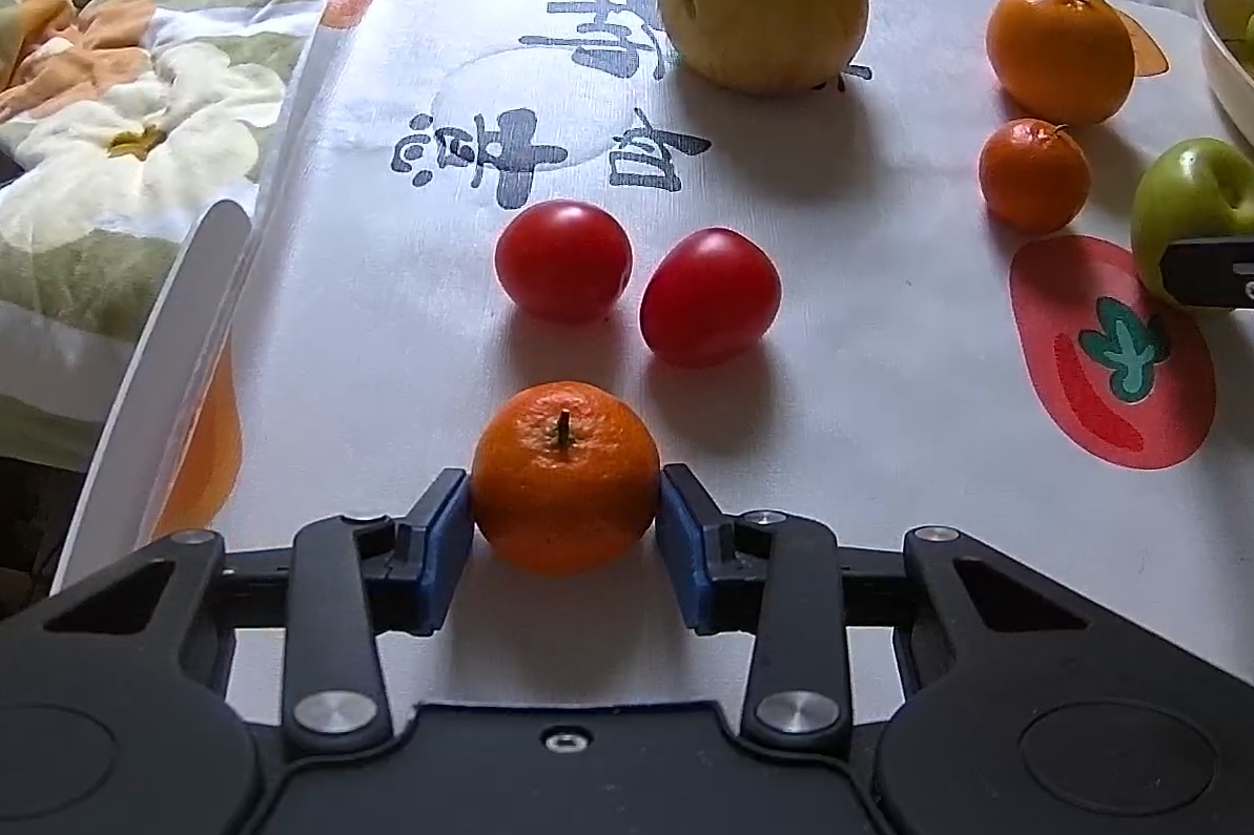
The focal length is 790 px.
The span of the large orange at (566, 470) from edge to edge is 3.4 cm.
The distance between the camera and the large orange at (566, 470) comes out to 13.4 cm.
